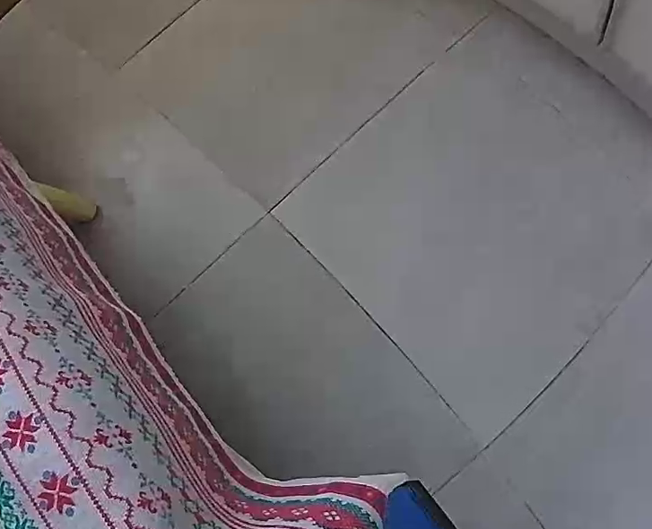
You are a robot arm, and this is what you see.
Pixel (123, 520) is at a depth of 0.160 metres.
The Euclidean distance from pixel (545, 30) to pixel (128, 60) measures 0.502 metres.
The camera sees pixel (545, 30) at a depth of 0.536 metres.
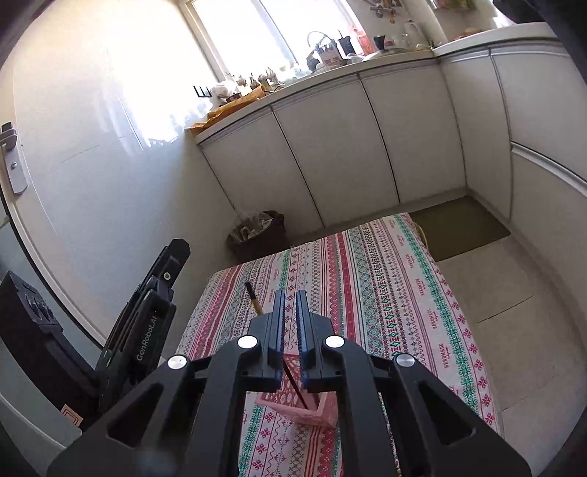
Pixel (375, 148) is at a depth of 0.881 metres.
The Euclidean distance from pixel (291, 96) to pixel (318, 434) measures 1.052 metres.
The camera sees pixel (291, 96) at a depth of 0.807 metres.
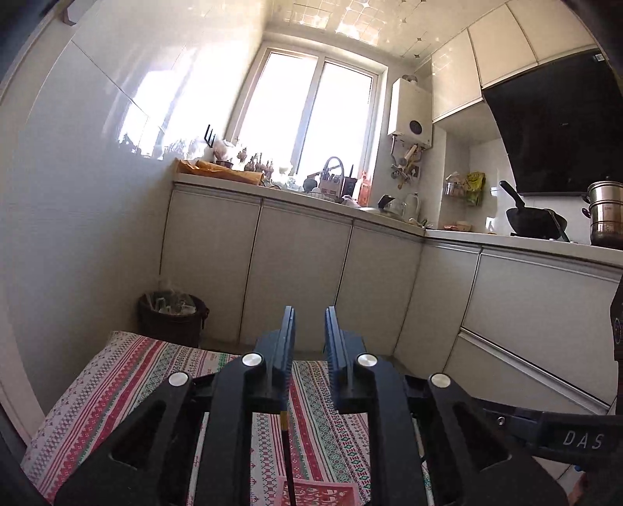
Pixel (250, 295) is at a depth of 0.992 metres.
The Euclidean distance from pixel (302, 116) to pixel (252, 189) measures 1.049 metres.
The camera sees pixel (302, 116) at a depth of 1.607 metres.
